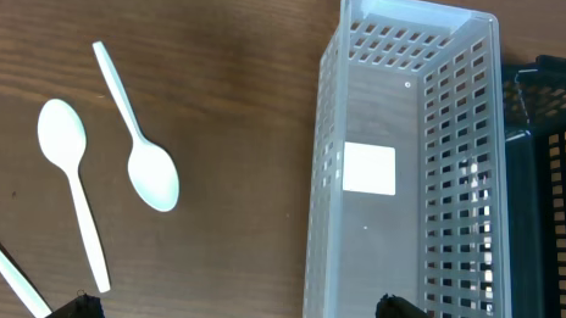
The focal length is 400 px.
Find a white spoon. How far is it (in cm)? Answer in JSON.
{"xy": [60, 128], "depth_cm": 33.5}
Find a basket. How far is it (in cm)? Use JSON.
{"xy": [408, 239], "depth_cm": 35.8}
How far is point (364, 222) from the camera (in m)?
0.356
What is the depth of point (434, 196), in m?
0.347
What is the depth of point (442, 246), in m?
0.331
